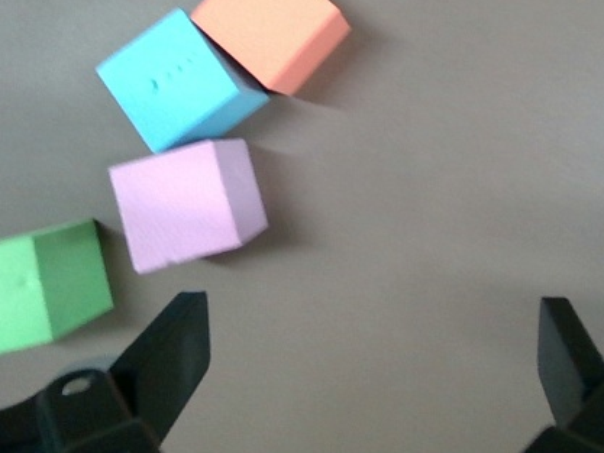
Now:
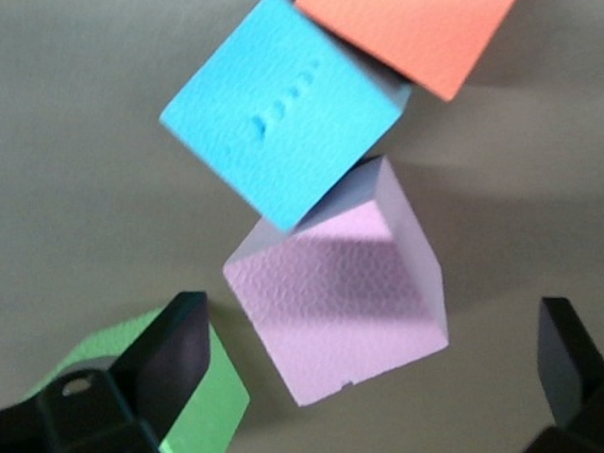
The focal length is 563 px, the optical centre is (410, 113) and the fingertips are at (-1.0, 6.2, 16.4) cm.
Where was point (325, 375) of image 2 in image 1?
[156, 251]
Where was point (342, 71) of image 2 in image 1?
[210, 61]
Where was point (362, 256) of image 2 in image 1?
[198, 176]
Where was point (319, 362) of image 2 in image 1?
[155, 242]
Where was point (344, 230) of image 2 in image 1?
[190, 158]
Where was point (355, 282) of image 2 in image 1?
[190, 193]
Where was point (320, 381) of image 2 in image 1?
[154, 256]
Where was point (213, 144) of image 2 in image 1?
[124, 90]
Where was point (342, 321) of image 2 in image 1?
[177, 219]
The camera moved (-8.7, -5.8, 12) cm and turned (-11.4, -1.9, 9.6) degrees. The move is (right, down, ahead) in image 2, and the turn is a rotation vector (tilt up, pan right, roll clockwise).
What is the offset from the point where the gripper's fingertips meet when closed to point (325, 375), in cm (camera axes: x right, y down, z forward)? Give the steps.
Match in image 1: (156, 251)
Lens distortion: small
With the camera's turn undone = (156, 251) rotated by (11.4, 1.9, -9.6) degrees = (202, 172)
Parallax in y = 172 - 375 = -203 px
Pixels from centre = 172 - 113 = 59 px
Depth = (focal length × move down - pixels from centre × move ahead) / parallax = (563 × (-5.8) - 59 × 12) / (-203) = (-3265.4 - 708) / (-203) = -3973.4 / (-203) = 19.6 cm
Right of the camera = (x - centre x) × depth / focal length = (325 - 410) × 19.6 / 563 = -3.0 cm
Down from the camera = (y - centre y) × depth / focal length = (375 - 113) × 19.6 / 563 = 9.1 cm
From the fingertips = (right, down, depth) - fingertips = (-3.0, 9.1, 19.6) - (-1.0, 6.2, 16.4) = (-2.0, 2.9, 3.2) cm
Is that point where the fingertips would close? no
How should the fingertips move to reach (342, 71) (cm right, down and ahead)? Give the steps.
Match in image 1: (210, 61)
Lens distortion: small
With the camera's turn undone = (210, 61) rotated by (11.4, 1.9, -9.6) degrees = (209, -20)
Parallax in x = 209 - 342 = -133 px
Pixels from centre = 209 - 410 = -201 px
Depth = (focal length × move right - pixels from centre × move ahead) / parallax = (563 × (-8.7) - (-201) × 12) / (-133) = (-4898.1 - (-2412)) / (-133) = -2486.1 / (-133) = 18.7 cm
Right of the camera = (x - centre x) × depth / focal length = (342 - 410) × 18.7 / 563 = -2.3 cm
Down from the camera = (y - centre y) × depth / focal length = (71 - 113) × 18.7 / 563 = -1.4 cm
From the fingertips = (right, down, depth) - fingertips = (-2.3, -1.4, 18.7) - (-1.0, 6.2, 16.4) = (-1.3, -7.6, 2.3) cm
Is that point where the fingertips would close? no
